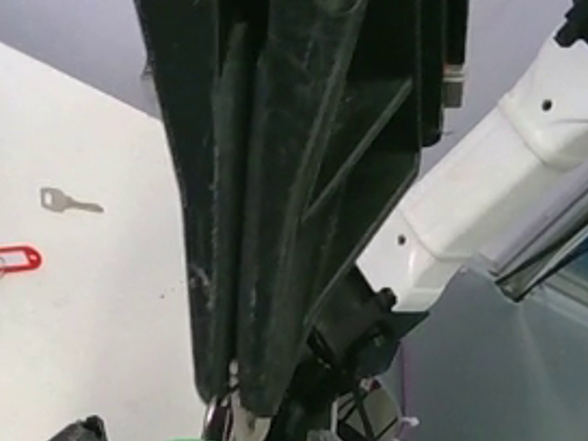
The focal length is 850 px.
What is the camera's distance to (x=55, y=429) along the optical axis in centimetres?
54.8

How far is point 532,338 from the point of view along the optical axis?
915 millimetres

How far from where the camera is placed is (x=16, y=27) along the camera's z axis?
83.2 cm

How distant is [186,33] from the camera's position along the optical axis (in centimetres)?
16.3

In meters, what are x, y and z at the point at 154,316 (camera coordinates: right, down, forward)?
(-0.110, 0.076, 0.661)

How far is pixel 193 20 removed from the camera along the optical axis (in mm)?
162

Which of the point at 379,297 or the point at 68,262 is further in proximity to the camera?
the point at 68,262

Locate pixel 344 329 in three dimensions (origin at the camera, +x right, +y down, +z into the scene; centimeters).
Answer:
(3.5, 7.6, 59.0)

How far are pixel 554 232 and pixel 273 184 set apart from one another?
0.790m

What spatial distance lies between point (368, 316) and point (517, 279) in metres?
0.400

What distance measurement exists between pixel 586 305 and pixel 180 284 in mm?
540

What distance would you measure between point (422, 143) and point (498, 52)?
0.663 metres

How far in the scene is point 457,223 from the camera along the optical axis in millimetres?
553

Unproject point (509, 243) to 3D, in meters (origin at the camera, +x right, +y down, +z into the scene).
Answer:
(0.229, 0.027, 0.937)

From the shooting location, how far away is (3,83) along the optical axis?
0.756 meters

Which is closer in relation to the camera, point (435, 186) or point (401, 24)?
point (401, 24)

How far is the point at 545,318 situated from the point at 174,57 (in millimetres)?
856

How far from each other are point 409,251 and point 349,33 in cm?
42.5

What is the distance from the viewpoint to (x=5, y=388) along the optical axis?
1.803ft

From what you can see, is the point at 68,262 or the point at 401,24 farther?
the point at 68,262

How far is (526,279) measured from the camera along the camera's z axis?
0.929 m

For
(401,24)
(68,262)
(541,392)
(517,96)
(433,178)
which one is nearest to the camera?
(401,24)

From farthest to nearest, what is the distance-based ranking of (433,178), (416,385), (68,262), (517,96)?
1. (416,385)
2. (68,262)
3. (433,178)
4. (517,96)
